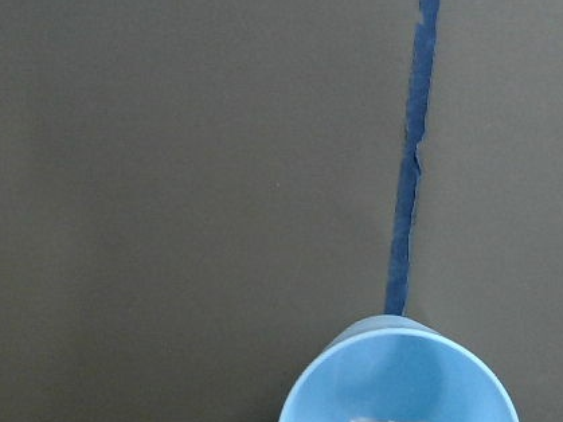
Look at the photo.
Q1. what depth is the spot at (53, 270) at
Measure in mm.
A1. Roughly 295 millimetres

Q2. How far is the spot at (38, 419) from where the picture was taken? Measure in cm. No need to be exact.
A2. Roughly 30 centimetres

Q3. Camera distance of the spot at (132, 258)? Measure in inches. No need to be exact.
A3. Roughly 11 inches

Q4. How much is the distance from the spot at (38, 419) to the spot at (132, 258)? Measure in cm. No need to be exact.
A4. Roughly 8 centimetres

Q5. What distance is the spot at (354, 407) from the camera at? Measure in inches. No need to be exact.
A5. Roughly 10 inches

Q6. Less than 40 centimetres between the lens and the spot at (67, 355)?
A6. Yes

